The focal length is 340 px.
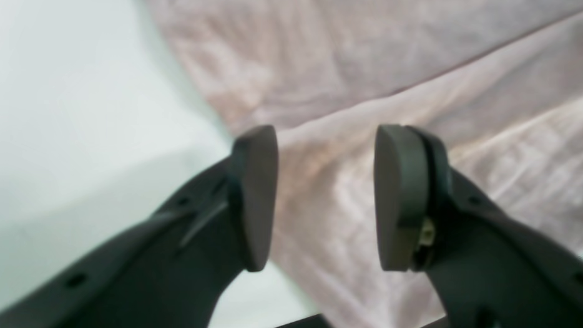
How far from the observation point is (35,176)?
181mm

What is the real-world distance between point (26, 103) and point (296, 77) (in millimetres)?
122

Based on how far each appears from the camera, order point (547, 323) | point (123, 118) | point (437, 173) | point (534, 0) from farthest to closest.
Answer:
point (123, 118) > point (534, 0) > point (437, 173) > point (547, 323)

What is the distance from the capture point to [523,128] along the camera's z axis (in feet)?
0.446

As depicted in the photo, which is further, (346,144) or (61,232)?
(61,232)

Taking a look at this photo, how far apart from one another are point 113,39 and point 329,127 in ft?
0.308

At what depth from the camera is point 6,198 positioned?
0.191 m

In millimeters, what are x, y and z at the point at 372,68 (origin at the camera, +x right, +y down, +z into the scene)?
(34, -39, 137)

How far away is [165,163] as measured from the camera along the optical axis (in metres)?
0.164

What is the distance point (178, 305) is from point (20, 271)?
0.184 m

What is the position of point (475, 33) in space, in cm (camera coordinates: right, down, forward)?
(7.3, -5.2, 12.6)

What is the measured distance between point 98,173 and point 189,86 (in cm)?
6.6

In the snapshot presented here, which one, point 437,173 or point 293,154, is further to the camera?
point 293,154

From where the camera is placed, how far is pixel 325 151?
0.147 meters

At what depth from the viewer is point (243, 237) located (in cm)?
9.4

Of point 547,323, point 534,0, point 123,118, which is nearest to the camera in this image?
point 547,323

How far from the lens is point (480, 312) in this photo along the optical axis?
0.070 m

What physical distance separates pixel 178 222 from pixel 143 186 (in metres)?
0.103

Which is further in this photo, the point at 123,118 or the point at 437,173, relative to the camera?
the point at 123,118

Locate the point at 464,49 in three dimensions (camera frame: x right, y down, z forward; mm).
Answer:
(69, -46, 129)

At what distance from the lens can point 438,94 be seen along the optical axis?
13.6cm

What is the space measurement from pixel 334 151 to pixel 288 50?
0.045 meters

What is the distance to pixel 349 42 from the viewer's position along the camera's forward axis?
0.135 m
